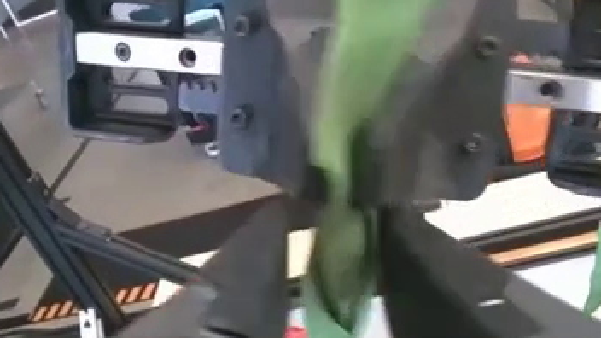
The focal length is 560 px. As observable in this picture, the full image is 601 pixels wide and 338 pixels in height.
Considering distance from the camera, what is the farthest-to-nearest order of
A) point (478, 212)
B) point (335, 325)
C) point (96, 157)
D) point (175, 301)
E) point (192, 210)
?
point (96, 157), point (192, 210), point (478, 212), point (335, 325), point (175, 301)

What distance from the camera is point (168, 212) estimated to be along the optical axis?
2.600m

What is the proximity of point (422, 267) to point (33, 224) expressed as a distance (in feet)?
1.970

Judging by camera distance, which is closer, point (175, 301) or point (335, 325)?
point (175, 301)

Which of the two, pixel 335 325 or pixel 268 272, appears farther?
pixel 335 325

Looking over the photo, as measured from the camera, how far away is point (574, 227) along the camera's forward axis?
2.162ft

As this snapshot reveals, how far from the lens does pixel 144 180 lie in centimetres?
293.3

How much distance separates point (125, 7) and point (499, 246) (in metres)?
0.602

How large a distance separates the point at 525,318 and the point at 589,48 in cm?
11.1

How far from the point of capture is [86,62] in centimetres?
16.0

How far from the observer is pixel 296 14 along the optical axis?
0.425 ft

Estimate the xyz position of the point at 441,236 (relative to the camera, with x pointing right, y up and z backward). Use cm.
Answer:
(2.3, -1.1, -9.0)

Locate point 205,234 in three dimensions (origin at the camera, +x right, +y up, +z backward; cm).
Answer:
(-40.7, -27.6, -237.3)

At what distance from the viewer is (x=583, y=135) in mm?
157

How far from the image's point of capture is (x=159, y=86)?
6.56 inches

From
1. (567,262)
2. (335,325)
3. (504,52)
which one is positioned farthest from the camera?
(567,262)

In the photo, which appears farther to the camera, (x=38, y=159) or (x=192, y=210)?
(x=38, y=159)

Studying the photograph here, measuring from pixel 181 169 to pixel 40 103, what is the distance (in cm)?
203.2

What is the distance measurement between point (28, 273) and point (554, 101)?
2811 mm

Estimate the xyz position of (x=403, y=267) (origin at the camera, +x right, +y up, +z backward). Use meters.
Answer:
(0.016, -0.015, -0.089)

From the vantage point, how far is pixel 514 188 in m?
0.761

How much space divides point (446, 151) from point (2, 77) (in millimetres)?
4623

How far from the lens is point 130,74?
166mm
